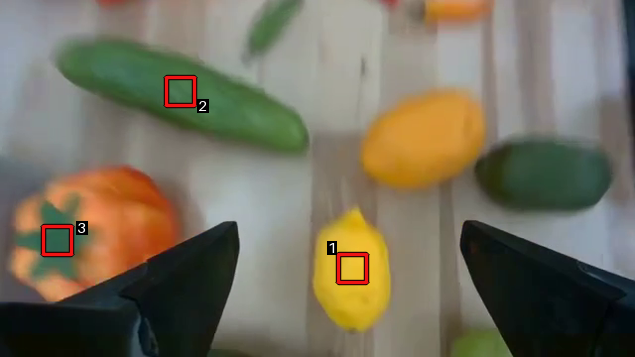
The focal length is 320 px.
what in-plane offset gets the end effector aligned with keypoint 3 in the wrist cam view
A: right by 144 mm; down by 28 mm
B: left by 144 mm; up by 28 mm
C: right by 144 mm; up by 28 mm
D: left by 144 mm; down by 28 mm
D: left by 144 mm; down by 28 mm
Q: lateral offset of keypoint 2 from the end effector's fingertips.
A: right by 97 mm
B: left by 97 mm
B: left by 97 mm
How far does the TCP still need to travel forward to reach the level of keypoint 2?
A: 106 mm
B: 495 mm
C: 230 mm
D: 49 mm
A: 106 mm
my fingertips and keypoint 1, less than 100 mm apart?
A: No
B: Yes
B: Yes
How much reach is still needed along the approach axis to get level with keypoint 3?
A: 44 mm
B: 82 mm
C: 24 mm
A: 44 mm
